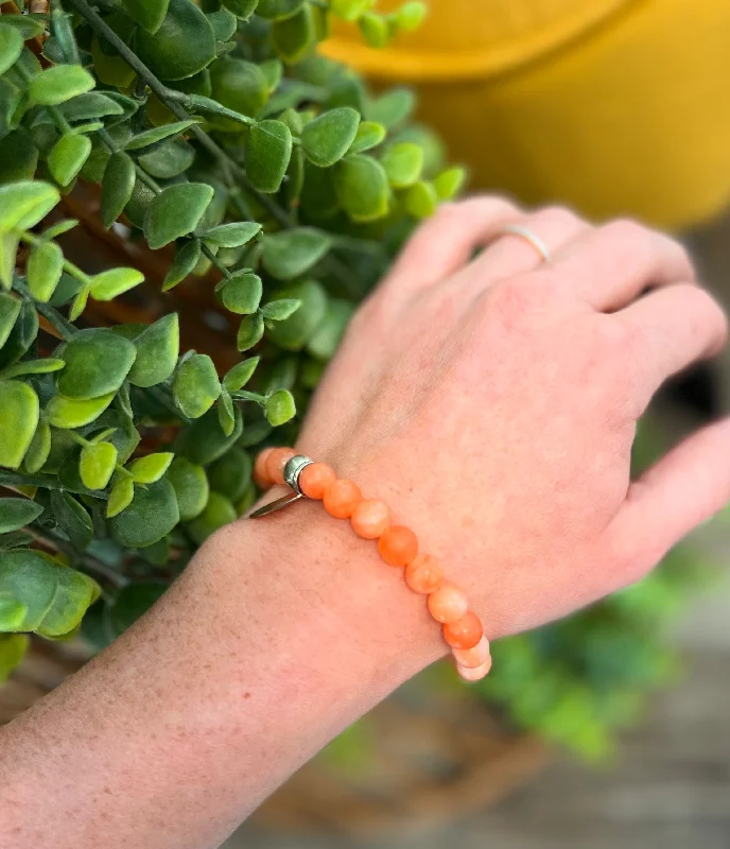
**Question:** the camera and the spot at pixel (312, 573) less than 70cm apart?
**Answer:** Yes

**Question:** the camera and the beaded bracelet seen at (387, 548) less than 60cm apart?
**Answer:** Yes

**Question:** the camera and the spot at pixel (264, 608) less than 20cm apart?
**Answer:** No

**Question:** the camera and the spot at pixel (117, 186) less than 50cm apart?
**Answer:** Yes

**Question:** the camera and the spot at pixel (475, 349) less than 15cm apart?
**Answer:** No

